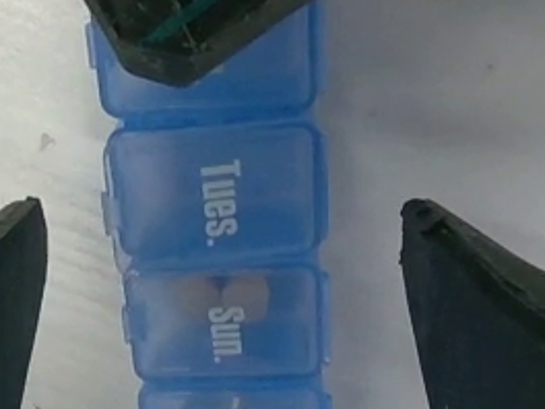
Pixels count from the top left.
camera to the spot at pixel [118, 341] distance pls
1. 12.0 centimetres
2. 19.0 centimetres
2.
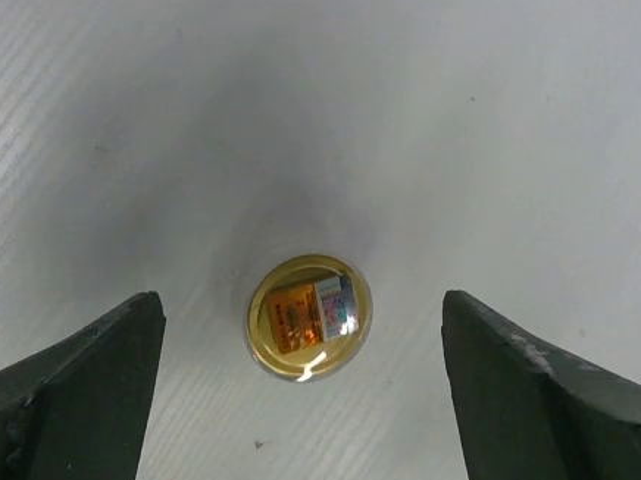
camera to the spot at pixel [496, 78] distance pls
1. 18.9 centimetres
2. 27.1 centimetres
1.
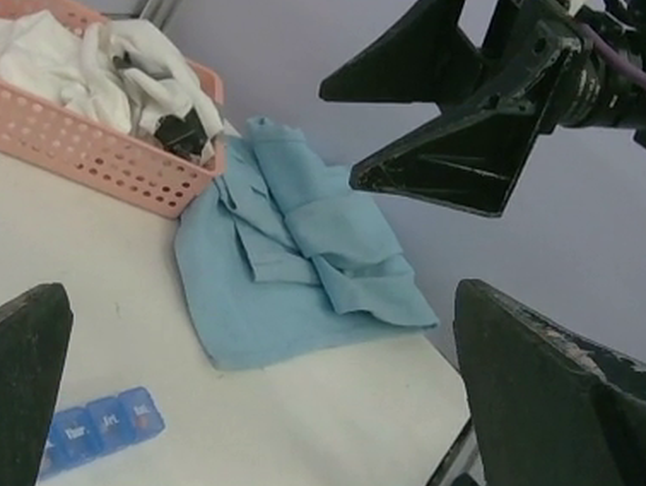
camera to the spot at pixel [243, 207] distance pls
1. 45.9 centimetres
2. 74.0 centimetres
2.
